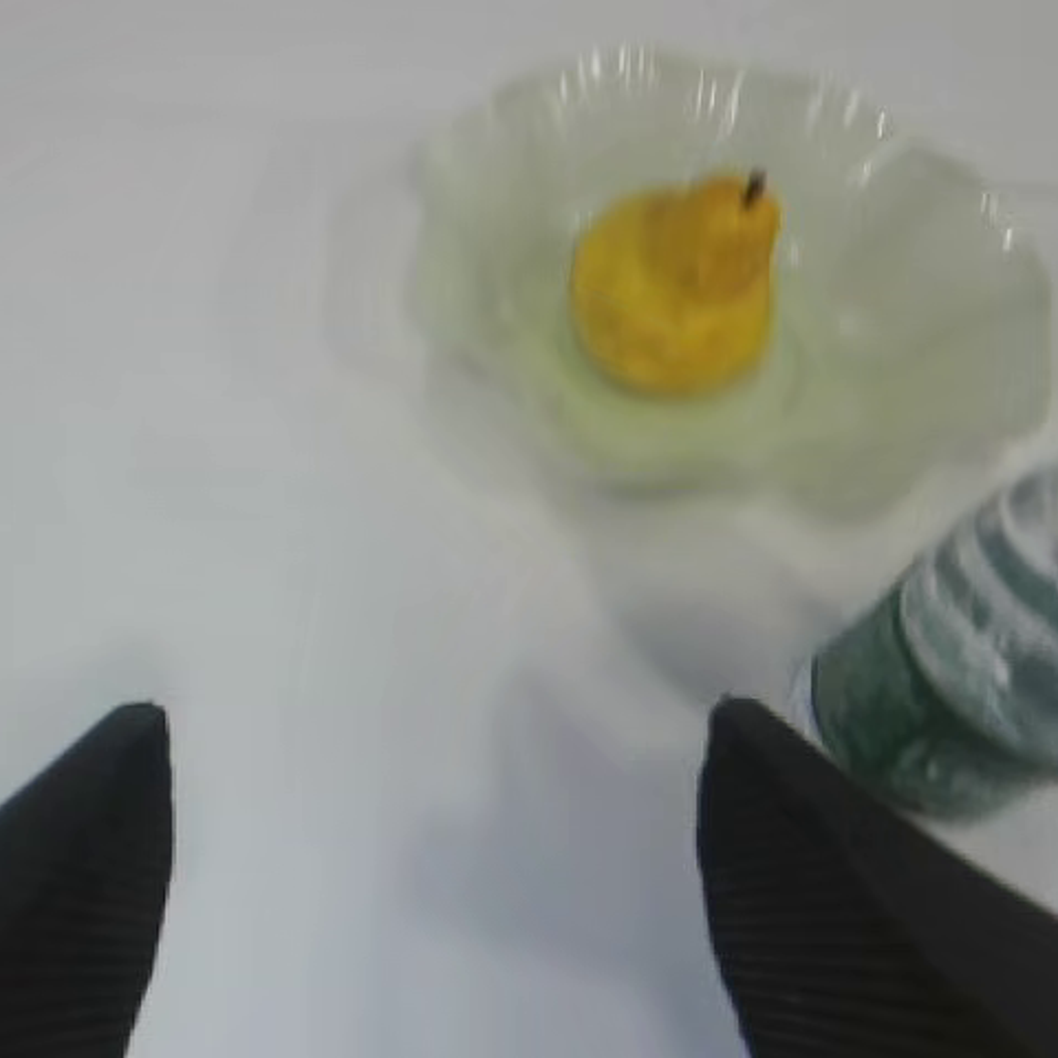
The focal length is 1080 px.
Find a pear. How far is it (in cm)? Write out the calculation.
Location: (675, 285)
Endpoints: (674, 188), (674, 397)
Apparent span = 397 − 188 = 209 px
Real span ≈ 7.0 cm
Distance = focal length × real span / apparent span = 1080 × 7.0 / 209 = 36.2 cm
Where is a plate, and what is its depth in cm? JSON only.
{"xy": [946, 289], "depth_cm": 38.7}
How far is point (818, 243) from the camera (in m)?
0.42
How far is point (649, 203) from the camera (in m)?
0.35
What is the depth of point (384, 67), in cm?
48.6
